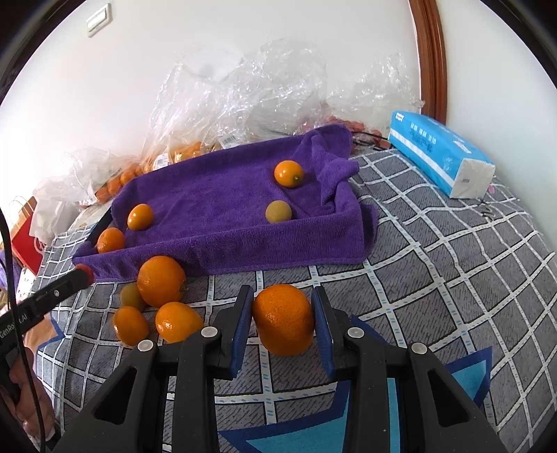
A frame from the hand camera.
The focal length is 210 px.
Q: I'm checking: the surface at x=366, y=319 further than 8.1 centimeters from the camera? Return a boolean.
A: true
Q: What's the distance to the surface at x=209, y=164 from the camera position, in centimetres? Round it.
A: 31
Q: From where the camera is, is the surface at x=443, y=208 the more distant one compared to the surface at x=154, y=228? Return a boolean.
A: false
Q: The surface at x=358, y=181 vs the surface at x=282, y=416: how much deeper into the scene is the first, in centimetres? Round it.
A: 15
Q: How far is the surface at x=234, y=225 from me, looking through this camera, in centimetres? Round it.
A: 21
